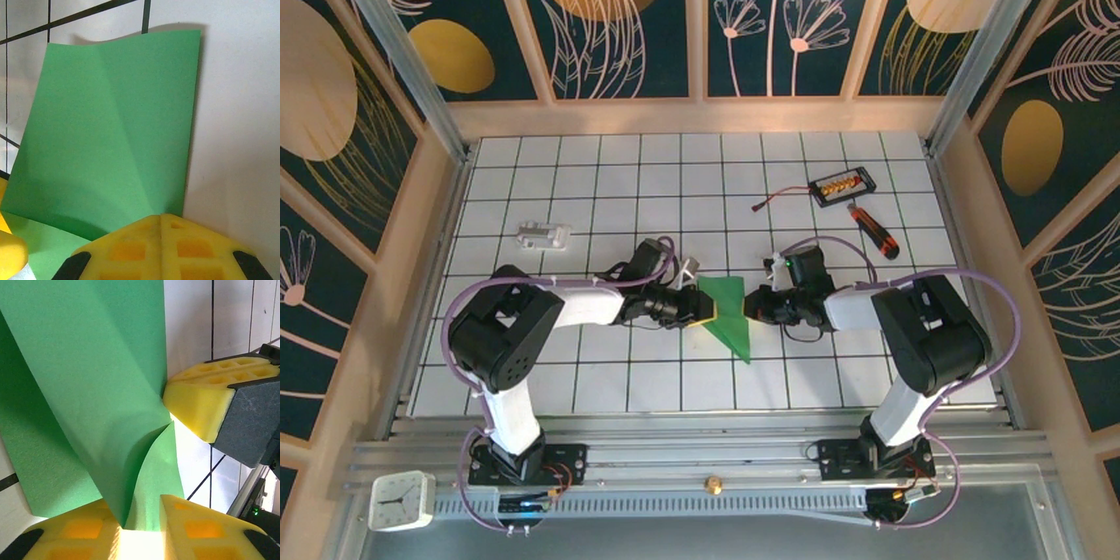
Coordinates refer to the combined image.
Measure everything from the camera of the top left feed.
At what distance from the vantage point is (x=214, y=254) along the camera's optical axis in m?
0.062

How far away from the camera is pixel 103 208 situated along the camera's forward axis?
114 mm

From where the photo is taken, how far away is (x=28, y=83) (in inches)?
7.88

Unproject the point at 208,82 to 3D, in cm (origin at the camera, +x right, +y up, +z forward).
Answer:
(2.4, 2.0, 7.9)

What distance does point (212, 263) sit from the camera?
0.185 feet

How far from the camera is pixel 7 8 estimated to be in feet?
0.762

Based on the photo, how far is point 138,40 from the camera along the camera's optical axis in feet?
0.325

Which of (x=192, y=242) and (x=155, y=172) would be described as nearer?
(x=192, y=242)

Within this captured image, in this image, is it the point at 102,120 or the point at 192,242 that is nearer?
the point at 192,242

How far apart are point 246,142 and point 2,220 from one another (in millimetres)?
135

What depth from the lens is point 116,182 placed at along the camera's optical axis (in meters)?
0.109

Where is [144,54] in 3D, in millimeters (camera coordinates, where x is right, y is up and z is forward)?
(2, 36, 97)

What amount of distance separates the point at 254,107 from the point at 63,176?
4.03 inches

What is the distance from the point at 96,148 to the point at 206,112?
0.197ft

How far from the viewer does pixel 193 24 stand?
82 mm

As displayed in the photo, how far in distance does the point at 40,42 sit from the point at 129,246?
0.169 m

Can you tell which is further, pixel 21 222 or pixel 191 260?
pixel 21 222
